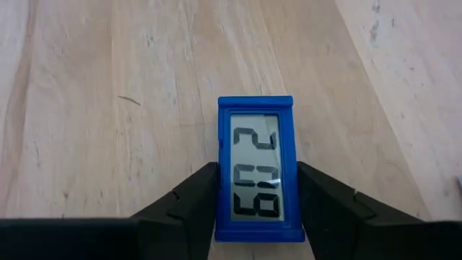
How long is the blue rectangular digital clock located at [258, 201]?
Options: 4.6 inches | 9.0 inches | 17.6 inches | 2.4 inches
2.4 inches
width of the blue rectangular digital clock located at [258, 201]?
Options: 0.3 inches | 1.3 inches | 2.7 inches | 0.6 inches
1.3 inches
